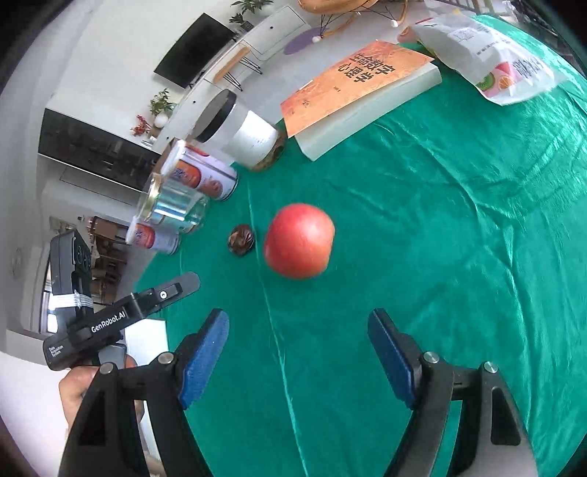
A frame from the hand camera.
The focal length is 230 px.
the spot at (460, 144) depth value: 158 mm
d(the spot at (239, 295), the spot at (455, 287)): 258 mm
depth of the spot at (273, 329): 250 mm
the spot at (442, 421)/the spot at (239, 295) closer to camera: the spot at (442, 421)
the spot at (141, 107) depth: 1842 mm
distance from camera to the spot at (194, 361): 69 mm
